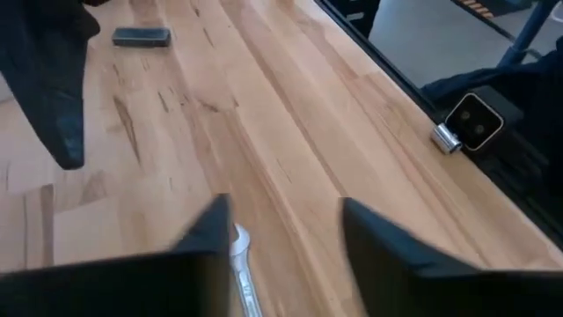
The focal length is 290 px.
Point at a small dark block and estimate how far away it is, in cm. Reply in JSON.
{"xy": [141, 35], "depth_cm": 35.2}
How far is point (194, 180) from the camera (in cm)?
24.8
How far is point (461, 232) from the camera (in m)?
0.233
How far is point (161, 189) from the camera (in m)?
0.242
